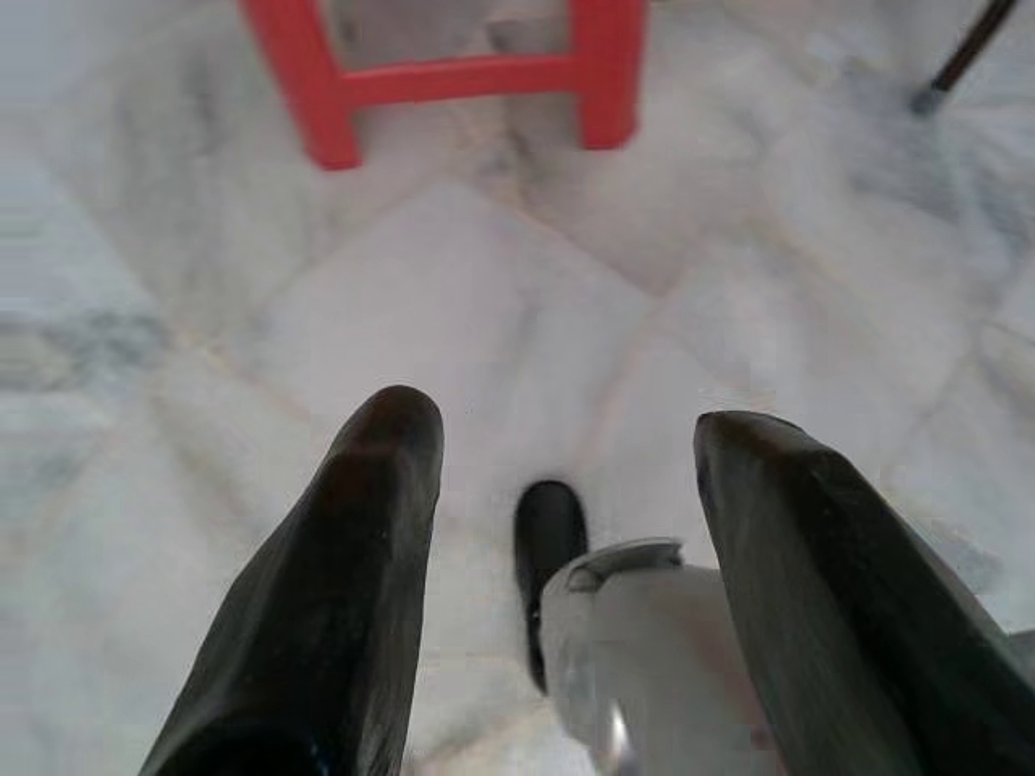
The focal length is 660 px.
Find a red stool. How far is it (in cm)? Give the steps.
Position in the image: (599, 71)
Endpoints: (280, 84), (637, 84)
Span in the image = 637 − 280 = 357 px
True span ≈ 30.8 cm
Distance = focal length × true span / span in the image = 660 × 30.8 / 357 = 56.9 cm
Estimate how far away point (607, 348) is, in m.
0.65
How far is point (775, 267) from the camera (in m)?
0.67
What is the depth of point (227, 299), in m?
0.66
